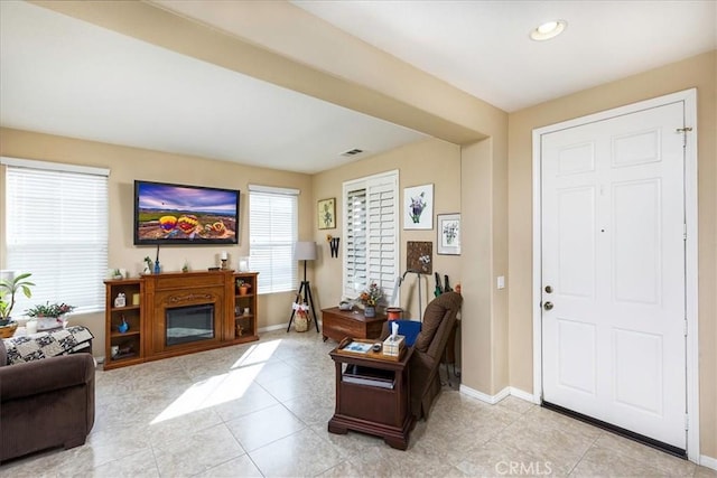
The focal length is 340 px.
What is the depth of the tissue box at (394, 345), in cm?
247.9
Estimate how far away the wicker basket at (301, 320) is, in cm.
543.4
